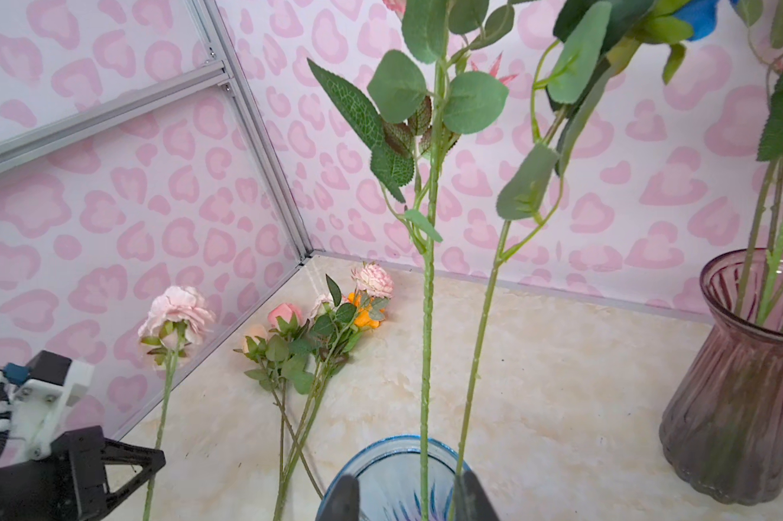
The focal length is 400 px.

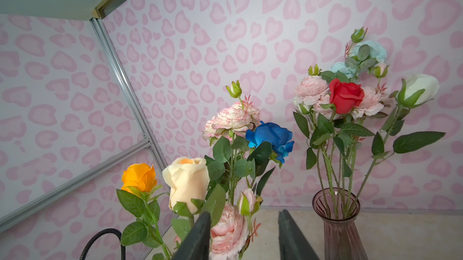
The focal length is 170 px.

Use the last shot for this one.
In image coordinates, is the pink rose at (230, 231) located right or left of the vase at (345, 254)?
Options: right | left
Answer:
left
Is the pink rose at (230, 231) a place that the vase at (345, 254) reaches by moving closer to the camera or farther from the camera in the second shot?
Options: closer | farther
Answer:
closer
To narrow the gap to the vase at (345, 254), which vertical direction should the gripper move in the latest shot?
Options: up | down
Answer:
down
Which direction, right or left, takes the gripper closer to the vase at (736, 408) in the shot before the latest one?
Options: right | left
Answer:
right
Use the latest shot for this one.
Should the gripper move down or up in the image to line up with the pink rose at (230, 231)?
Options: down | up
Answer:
down
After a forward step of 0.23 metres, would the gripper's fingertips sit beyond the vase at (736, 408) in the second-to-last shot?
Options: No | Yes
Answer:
Yes
